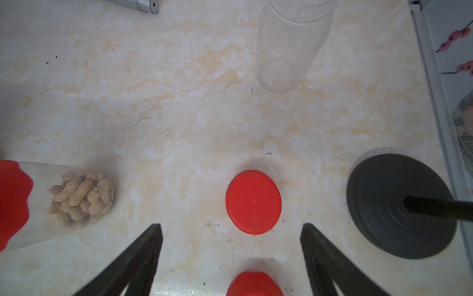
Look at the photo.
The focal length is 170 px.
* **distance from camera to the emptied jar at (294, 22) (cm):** 14.3
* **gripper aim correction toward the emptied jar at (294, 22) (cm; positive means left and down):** [-5.4, -11.0]
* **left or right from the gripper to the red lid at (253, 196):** right
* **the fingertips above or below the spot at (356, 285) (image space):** above
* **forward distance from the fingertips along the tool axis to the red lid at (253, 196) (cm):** 8.7
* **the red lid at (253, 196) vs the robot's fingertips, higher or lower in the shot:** higher
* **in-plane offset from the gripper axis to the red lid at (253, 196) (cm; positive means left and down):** [-2.6, 5.5]
